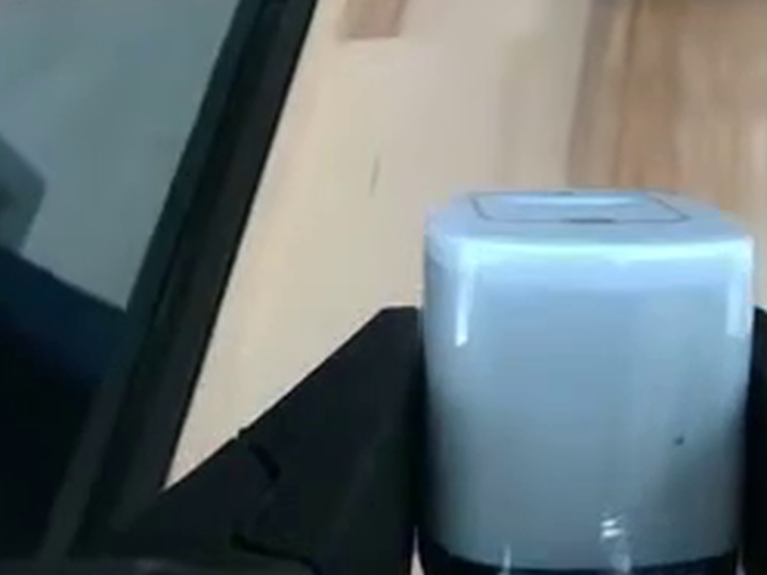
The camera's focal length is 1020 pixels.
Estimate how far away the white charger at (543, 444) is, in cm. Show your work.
Physical size ≈ 2.7 cm
Edge pixels: (429, 443), (744, 447)
Size in the image = √((744 - 429)² + (447 - 443)²) = 315 px
Depth = focal length · physical size / size in the image = 1020 · 2.7 / 315 = 8.7 cm
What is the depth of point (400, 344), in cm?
9.6
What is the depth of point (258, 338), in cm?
18.4
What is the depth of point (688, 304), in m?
0.083
